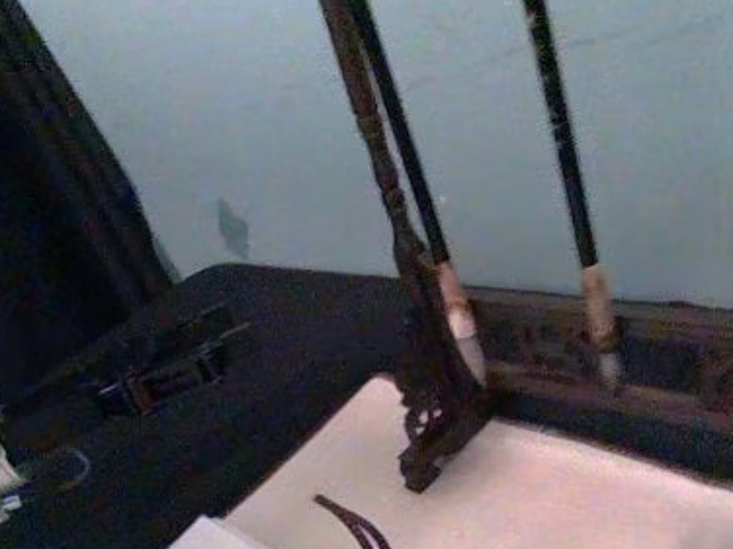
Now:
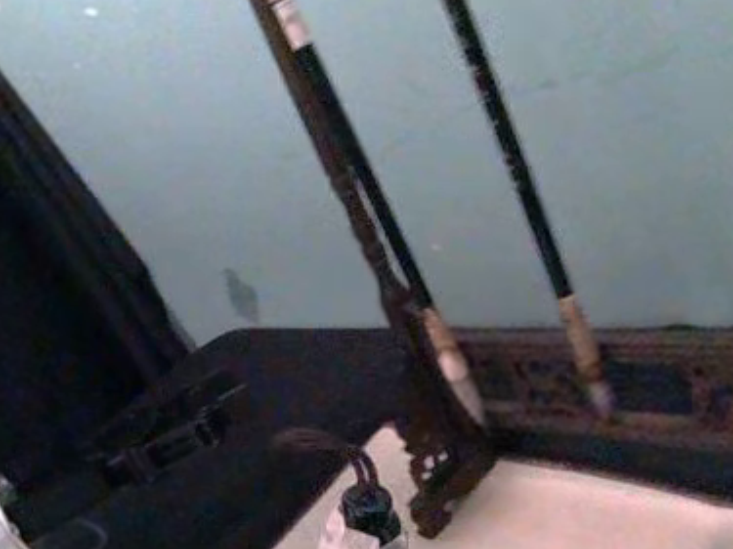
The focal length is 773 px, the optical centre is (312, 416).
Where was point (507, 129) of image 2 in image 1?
[556, 86]
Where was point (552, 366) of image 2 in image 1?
[562, 333]
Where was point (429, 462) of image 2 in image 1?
[423, 416]
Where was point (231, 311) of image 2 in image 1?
[220, 243]
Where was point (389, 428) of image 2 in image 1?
[387, 380]
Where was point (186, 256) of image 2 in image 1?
[183, 183]
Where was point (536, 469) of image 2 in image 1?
[530, 433]
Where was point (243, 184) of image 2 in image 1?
[251, 114]
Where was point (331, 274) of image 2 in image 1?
[333, 216]
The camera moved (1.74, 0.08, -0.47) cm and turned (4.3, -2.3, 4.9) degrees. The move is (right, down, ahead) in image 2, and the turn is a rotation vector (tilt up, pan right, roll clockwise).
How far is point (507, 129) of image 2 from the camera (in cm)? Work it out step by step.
Same point in image 1: (556, 86)
Lens distortion: small
Without the rotation = (556, 86) rotated by (-4.3, 2.3, -4.9) degrees = (556, 129)
Disparity in x = 556 − 507 = 49 px
Pixels from centre = 556 − 312 = 244 px
Depth = (focal length × move right − pixels from centre × move ahead) ÷ disparity = (773 × 1.74 − 244 × (-0.47)) ÷ 49 = (1345.02 − (-114.68)) ÷ 49 = 1459.7 ÷ 49 = 29.8 cm
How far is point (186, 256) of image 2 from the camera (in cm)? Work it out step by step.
Same point in image 1: (183, 183)
Lens distortion: small
Without the rotation = (183, 183) rotated by (-4.3, 2.3, -4.9) degrees = (200, 256)
Disparity in x = 200 − 186 = 14 px
Pixels from centre = 200 − 312 = -112 px
Depth = (focal length × move right − pixels from centre × move ahead) ÷ disparity = (773 × 1.74 − (-112) × (-0.47)) ÷ 14 = (1345.02 − 52.64) ÷ 14 = 1292.38 ÷ 14 = 92.3 cm
